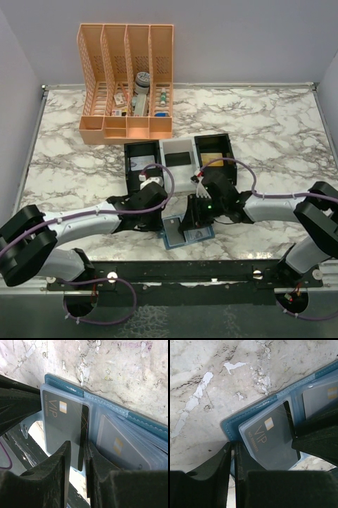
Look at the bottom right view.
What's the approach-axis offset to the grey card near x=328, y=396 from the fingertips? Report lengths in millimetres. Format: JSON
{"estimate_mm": 36}

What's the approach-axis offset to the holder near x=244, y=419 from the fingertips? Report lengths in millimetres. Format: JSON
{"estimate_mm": 14}

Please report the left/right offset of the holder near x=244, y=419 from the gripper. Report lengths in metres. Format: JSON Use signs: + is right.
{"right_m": 0.011}

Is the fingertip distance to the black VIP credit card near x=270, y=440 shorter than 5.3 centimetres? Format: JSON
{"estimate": true}

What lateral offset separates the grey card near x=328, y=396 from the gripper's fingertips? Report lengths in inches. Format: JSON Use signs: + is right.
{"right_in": 3.7}

